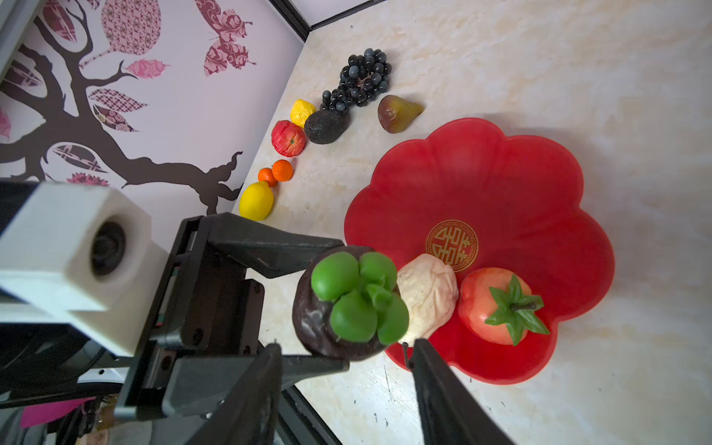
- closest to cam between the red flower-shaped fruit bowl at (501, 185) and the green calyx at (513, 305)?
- Going with the green calyx.
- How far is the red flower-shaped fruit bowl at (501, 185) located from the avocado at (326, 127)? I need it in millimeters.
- Best guess: 304 mm.
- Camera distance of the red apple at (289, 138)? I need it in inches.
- 20.3 in from the camera.
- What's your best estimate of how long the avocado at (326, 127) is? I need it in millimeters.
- Around 80 mm long.
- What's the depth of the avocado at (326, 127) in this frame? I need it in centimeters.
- Looks like 46.0 cm.
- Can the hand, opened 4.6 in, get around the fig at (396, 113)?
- Yes.
